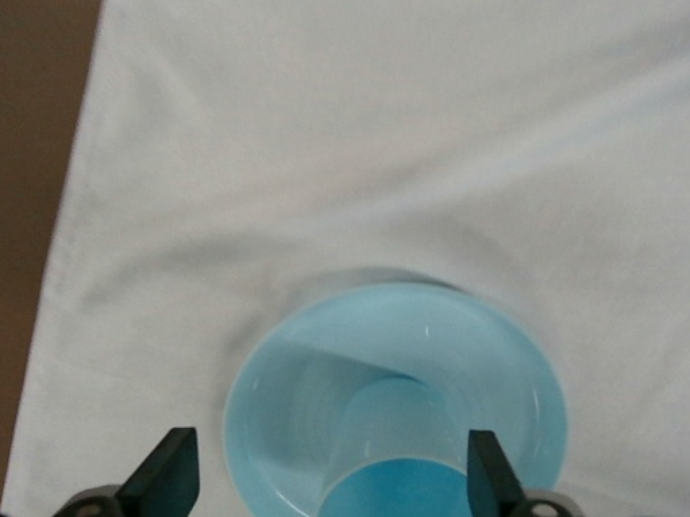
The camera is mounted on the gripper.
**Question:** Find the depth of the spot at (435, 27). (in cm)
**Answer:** 23.4

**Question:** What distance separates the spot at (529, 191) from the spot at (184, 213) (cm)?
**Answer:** 17.0

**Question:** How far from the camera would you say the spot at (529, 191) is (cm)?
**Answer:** 25.3

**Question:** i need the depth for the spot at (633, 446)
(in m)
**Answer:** 0.289

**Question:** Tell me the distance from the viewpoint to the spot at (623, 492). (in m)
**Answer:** 0.298

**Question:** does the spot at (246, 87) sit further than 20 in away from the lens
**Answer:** no

